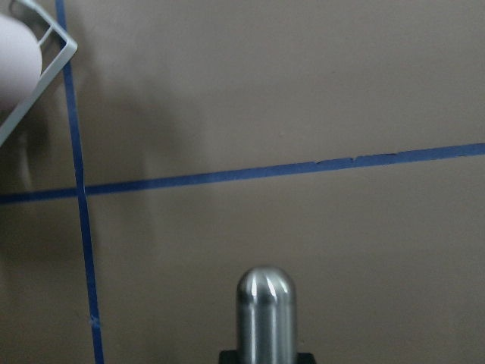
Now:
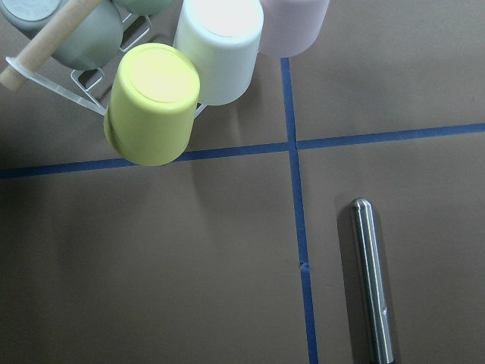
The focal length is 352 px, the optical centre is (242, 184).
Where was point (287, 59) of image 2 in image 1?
[73, 97]
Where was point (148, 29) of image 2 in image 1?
out of view
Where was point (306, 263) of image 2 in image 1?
[97, 319]
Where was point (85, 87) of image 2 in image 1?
out of view
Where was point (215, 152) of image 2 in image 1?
[7, 197]
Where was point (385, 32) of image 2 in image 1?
[177, 60]
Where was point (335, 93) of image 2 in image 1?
[124, 132]
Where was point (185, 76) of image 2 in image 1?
out of view
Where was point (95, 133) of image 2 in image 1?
out of view
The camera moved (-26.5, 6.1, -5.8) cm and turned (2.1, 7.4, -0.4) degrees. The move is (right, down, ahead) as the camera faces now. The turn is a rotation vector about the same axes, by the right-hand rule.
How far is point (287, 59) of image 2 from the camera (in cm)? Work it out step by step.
In image 1: (73, 97)
Lens distortion: small
Corrected for the turn = (73, 97) rotated by (-2.1, -7.4, 0.4) degrees = (15, 103)
Shift in x = 15 − 287 = -272 px
Pixels from centre = 15 − 242 = -227 px
Depth = (focal length × move right − pixels from centre × move ahead) / shift = (352 × (-26.5) − (-227) × (-5.8)) / (-272) = (-9328 − 1316.6) / (-272) = -10644.6 / (-272) = 39.1 cm
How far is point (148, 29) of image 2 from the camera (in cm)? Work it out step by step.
In image 1: out of view, so can't triangulate
Estimated depth ≈ 39.5 cm
